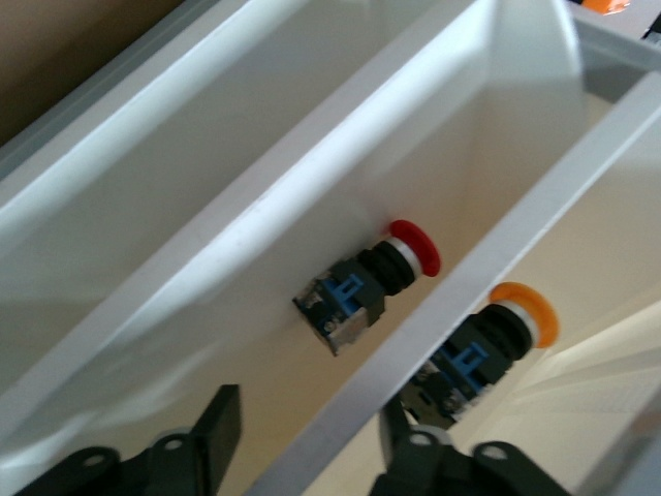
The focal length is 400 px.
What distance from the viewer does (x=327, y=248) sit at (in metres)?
0.21

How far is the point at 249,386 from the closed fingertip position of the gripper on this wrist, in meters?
0.08

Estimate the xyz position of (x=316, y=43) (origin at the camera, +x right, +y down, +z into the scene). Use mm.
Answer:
(-8, -102, 194)

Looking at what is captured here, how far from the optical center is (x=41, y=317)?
0.606ft

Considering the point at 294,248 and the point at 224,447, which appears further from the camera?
the point at 294,248

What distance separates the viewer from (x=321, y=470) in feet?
0.40

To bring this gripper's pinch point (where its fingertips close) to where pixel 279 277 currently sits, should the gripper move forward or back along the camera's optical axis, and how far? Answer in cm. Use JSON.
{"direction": "forward", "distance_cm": 2.4}

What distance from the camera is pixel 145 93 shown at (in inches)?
6.03

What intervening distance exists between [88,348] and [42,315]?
0.08 meters

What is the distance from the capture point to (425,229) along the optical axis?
0.29m

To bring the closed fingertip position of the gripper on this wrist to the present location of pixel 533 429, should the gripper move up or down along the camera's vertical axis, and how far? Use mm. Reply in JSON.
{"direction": "down", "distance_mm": 54}

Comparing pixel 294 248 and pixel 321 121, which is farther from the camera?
pixel 294 248

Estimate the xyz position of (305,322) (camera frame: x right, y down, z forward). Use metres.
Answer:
(-0.017, 0.043, 0.246)

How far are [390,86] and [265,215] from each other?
6.9 cm

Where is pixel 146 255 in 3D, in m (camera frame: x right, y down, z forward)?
(-0.096, 0.002, 0.205)

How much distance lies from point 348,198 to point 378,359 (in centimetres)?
8.3

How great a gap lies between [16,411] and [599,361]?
316 millimetres

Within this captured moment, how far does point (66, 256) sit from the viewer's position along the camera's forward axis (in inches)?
6.91

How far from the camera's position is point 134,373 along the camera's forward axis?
15.3 cm

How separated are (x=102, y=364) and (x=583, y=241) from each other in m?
0.27

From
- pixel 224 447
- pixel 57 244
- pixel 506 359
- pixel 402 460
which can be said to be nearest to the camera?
pixel 402 460

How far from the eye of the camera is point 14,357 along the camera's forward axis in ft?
0.60

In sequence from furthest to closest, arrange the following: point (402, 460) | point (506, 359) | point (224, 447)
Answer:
point (506, 359) > point (224, 447) > point (402, 460)

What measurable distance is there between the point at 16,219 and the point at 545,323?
0.25 metres

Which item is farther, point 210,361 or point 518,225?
point 210,361

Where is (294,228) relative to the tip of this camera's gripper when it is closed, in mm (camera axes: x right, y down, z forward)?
(-6, -72, 8)

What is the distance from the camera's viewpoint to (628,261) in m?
0.25
